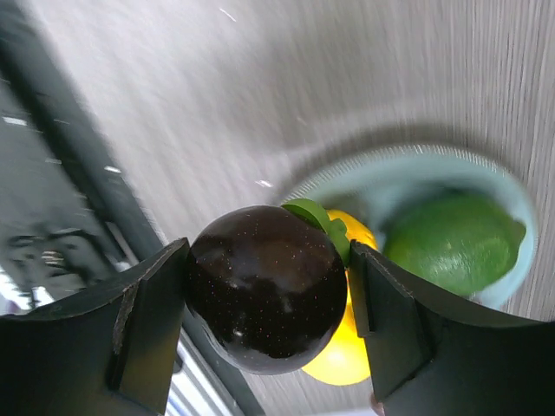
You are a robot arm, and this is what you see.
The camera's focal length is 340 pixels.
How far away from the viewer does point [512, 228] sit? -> Estimated at 21.1 cm.
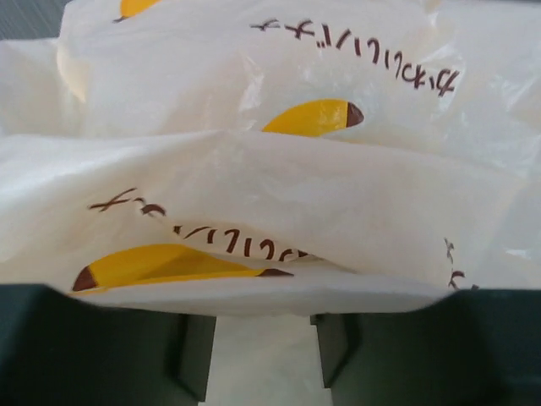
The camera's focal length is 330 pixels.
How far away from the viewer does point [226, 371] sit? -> Estimated at 25.5 cm.
